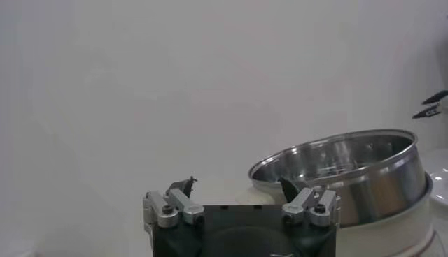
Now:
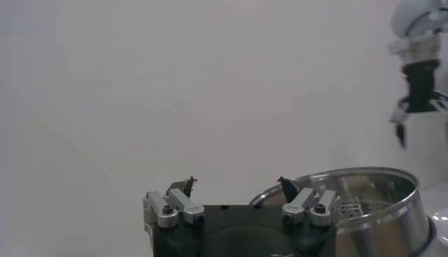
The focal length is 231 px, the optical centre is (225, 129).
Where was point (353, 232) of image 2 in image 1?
[351, 184]
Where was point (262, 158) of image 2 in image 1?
[261, 130]
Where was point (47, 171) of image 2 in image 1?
[48, 148]
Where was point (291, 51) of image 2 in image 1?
[289, 19]
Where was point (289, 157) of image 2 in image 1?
[288, 128]
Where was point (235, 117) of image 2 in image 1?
[233, 89]
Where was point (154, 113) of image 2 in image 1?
[151, 87]
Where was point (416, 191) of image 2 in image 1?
[413, 145]
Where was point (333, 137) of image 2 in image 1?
[332, 107]
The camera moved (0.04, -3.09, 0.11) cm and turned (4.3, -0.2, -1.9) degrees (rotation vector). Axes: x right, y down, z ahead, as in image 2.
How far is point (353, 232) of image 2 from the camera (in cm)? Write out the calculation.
Same point in image 1: (351, 184)
Lens distortion: small
Without the rotation = (351, 184) rotated by (-4.3, 0.2, 1.9) degrees = (353, 207)
Parallax in y = 207 - 232 = -25 px
Pixels from centre = 207 - 129 = 78 px
Depth = (focal length * move down - pixels from centre * move ahead) / parallax = (231 * (-3.09) - 78 * 0.11) / (-25) = (-713.79 - 8.58) / (-25) = -722.37 / (-25) = 28.9 cm
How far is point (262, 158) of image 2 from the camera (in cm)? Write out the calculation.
Same point in image 1: (261, 130)
Lens distortion: small
Without the rotation = (261, 130) rotated by (-4.3, 0.2, 1.9) degrees = (262, 149)
Parallax in y = 149 - 158 = -9 px, too small to triangulate
Depth ≈ 72.4 cm
